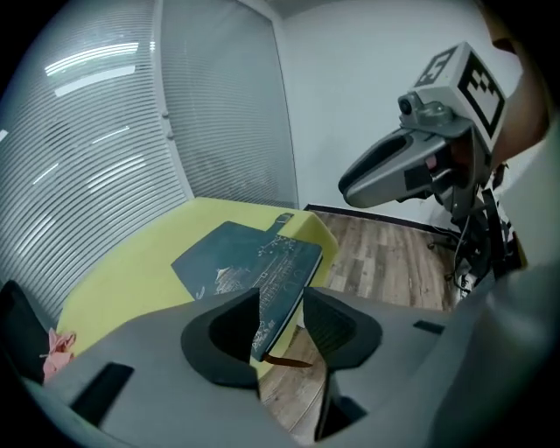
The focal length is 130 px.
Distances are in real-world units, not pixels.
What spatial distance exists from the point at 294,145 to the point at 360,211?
1.039m

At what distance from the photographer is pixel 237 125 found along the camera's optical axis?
0.694 m

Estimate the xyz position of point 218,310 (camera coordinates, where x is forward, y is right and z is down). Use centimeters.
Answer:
(6.5, -3.7, 5.1)

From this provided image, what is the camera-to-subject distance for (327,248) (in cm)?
33.3

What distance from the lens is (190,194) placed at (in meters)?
0.559

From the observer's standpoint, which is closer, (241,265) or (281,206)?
(241,265)

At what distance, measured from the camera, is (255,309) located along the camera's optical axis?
95 millimetres

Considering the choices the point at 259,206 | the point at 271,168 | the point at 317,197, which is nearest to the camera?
the point at 259,206

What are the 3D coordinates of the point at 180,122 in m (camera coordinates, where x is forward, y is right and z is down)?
(0.441, -0.473, -0.477)

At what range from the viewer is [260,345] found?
3.36 inches

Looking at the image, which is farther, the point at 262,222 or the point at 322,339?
the point at 262,222

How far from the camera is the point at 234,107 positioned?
2.074ft

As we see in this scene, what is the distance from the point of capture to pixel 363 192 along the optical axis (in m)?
0.100

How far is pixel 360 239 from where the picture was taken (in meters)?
1.161

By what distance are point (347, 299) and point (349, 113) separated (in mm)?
1424

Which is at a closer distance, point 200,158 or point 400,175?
point 400,175

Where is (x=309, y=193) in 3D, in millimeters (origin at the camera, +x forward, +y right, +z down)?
(1511, 333, -352)

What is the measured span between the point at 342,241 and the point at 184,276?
4.164 ft

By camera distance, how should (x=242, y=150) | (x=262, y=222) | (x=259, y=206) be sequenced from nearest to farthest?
(x=262, y=222) < (x=259, y=206) < (x=242, y=150)

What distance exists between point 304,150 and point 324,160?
227 millimetres

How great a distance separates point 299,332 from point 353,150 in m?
1.509

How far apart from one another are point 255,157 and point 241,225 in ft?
2.622

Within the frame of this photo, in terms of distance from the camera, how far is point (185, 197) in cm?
54.9
